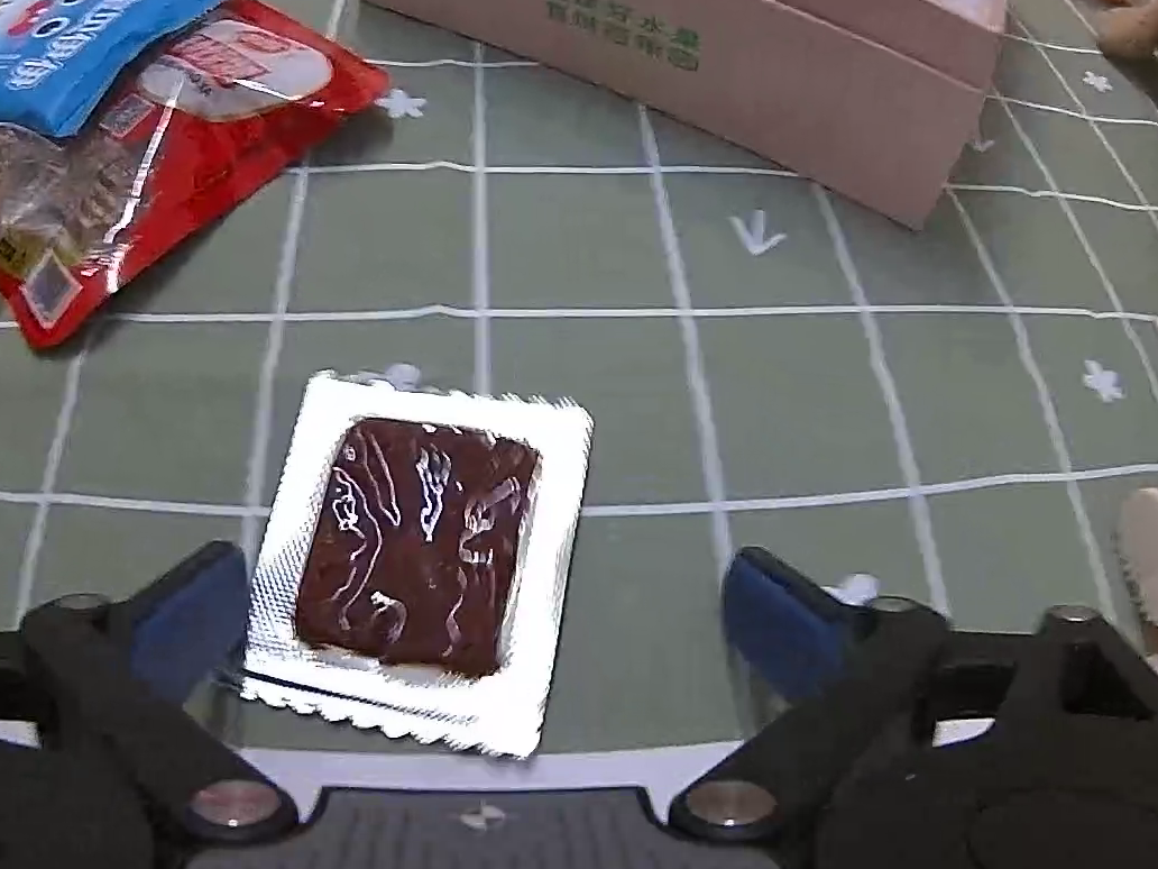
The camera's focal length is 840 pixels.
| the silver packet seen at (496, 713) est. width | 0.061 m. |
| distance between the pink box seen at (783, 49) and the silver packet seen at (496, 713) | 0.174 m. |
